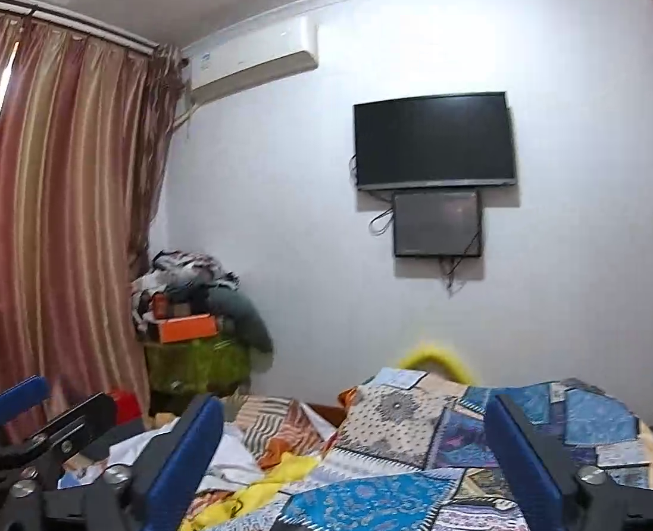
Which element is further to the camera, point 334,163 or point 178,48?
point 178,48

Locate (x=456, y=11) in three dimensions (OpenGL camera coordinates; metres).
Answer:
(0.641, 1.351, -1.497)

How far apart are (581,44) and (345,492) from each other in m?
2.05

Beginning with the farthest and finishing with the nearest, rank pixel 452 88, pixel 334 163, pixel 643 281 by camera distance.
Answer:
pixel 334 163 > pixel 452 88 > pixel 643 281

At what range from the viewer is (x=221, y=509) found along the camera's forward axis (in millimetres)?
647

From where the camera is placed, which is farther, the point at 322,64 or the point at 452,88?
the point at 322,64

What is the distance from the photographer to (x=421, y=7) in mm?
1570

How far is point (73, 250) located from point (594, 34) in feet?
9.48

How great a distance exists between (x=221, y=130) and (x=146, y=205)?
2.157ft

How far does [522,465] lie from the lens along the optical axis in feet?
0.26

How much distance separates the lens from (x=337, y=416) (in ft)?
3.86

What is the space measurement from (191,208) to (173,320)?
881 mm

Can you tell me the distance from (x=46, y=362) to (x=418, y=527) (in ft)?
5.83

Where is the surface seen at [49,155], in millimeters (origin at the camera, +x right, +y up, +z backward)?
(-1449, 610, -1456)

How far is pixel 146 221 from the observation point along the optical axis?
2128mm

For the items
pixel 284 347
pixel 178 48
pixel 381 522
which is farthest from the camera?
pixel 178 48

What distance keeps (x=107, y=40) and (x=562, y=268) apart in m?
2.85

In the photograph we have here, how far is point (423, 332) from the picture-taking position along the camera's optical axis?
1657 millimetres

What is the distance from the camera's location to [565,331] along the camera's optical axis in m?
1.37

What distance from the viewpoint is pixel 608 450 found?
1.825 feet

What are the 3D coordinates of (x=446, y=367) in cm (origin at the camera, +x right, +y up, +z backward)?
(55.7, -46.8, -159.8)

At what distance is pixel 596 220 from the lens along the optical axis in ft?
4.24

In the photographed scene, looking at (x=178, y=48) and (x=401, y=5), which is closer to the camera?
(x=401, y=5)
